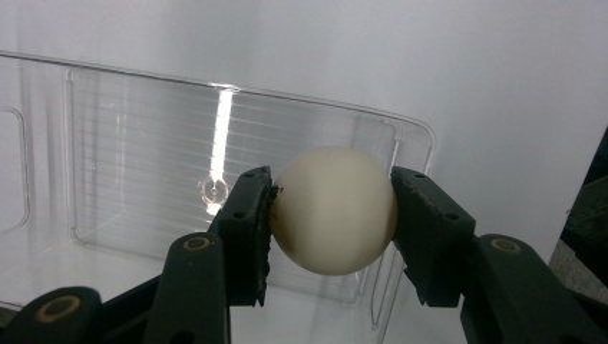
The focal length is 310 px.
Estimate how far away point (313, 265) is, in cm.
7.9
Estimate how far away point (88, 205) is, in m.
0.27
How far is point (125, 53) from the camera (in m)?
0.23
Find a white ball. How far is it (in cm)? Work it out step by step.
Position in the image: (334, 204)
Edges: (333, 148), (333, 274)
Span in pixels = 274 - 148 = 126 px
True span ≈ 3.4 cm
Distance from the camera = focal length × true span / span in pixels = 310 × 3.4 / 126 = 8.4 cm
